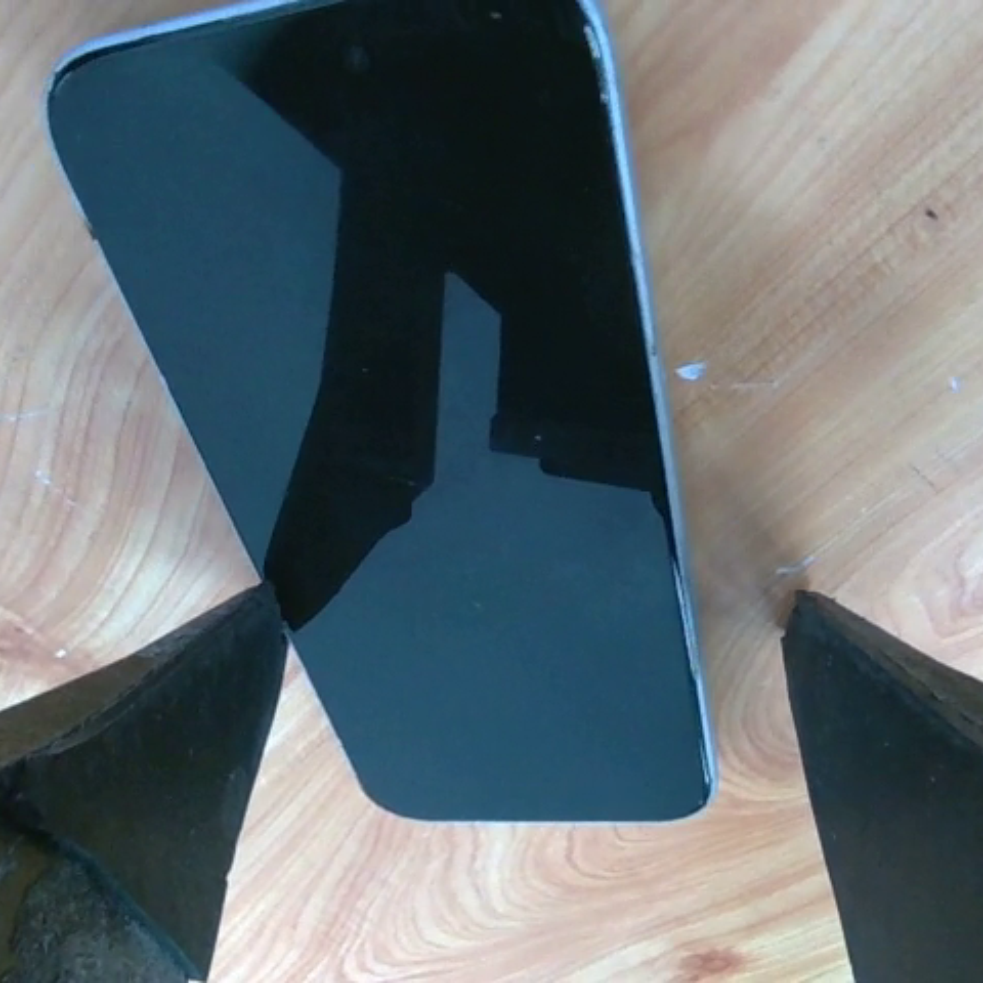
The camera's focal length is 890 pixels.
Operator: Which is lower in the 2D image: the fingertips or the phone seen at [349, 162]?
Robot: In the 2D image, the fingertips appear lower than the phone seen at [349, 162].
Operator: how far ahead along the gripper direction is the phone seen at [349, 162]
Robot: 2.0 cm.
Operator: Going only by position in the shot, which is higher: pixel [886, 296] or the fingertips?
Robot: Pixel [886, 296] is higher in the shot.
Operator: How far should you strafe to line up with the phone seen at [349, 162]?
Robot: 2.2 cm left, roughly.
